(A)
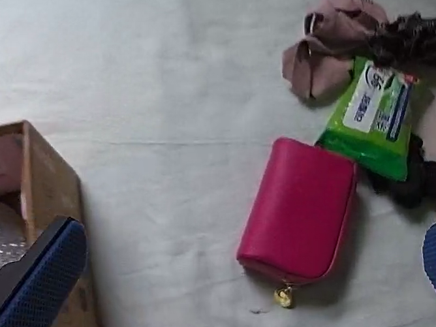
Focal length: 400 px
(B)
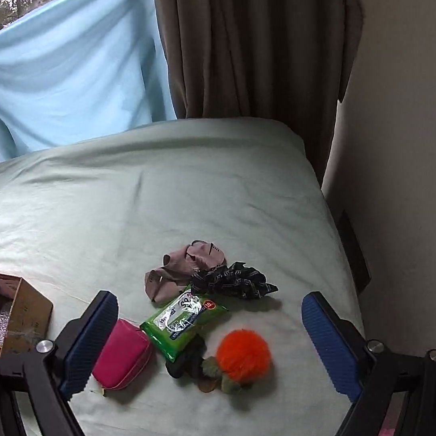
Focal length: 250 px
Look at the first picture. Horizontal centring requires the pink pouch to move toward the left.
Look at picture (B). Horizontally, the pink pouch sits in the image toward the left.
